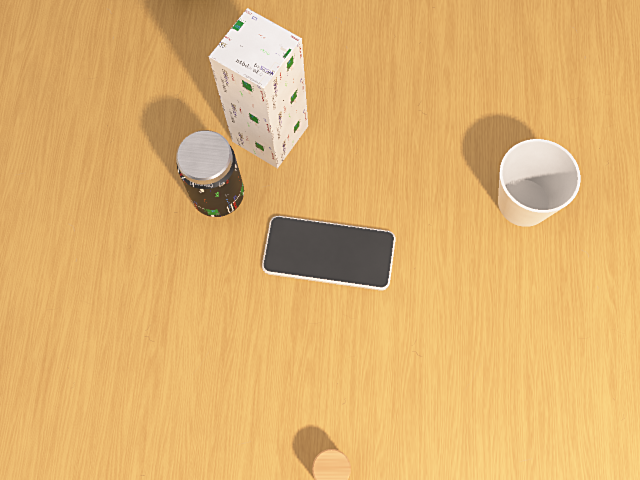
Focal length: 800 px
> Compute the depth of the jar near (210, 173) in camera coordinates.
Seen from the camera, the jar near (210, 173) lies at a depth of 87.1 cm.
> Work out how far the surface at (203, 201) is from the camera's viewpoint.
In camera coordinates, the surface at (203, 201) has a depth of 92.4 cm.
> Does the camera see the box near (262, 86) at a greater distance than the surface at (369, 245)? Reply YES or NO.
NO
> Taking 200 cm as the threshold, is the phone near (329, 253) beyond it from the camera? Reply YES or NO.
NO
